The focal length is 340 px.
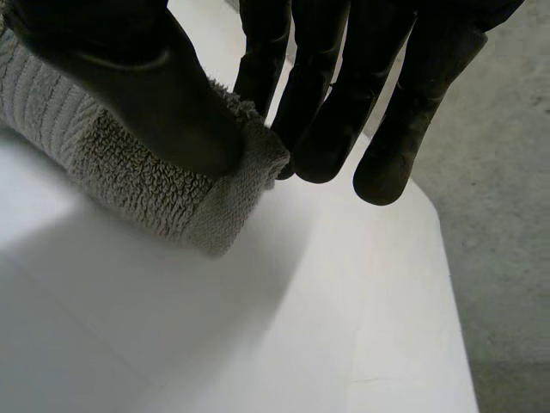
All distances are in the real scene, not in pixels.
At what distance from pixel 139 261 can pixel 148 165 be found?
48 millimetres

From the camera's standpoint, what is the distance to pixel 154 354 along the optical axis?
0.137 metres

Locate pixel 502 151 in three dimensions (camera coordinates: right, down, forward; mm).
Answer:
(369, -84, 538)

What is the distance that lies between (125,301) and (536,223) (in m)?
0.663

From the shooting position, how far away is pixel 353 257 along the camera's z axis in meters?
0.283

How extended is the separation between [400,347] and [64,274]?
24.5 centimetres

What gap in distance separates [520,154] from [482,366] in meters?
0.469

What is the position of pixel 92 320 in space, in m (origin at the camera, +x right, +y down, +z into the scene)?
(-0.068, 0.045, 0.128)

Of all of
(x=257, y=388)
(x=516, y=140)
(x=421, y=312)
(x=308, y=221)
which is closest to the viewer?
(x=257, y=388)

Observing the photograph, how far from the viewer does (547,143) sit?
514 millimetres

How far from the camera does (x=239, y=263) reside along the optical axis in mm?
193

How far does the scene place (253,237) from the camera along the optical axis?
0.213 meters

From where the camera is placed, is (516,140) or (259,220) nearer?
(259,220)

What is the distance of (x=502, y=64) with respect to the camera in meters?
0.492

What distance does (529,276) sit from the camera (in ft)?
1.987

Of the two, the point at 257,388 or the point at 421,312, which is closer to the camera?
the point at 257,388

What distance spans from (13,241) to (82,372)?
5.4 cm

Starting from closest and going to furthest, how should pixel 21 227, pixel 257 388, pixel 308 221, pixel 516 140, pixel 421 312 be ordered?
pixel 21 227, pixel 257 388, pixel 308 221, pixel 421 312, pixel 516 140

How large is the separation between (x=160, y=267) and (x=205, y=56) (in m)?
0.272

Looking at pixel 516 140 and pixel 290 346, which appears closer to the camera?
pixel 290 346

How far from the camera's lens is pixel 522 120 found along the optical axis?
1.683 feet

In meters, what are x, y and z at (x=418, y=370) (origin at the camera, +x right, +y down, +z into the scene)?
(0.117, 0.134, 0.270)

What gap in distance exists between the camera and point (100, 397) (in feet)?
0.388
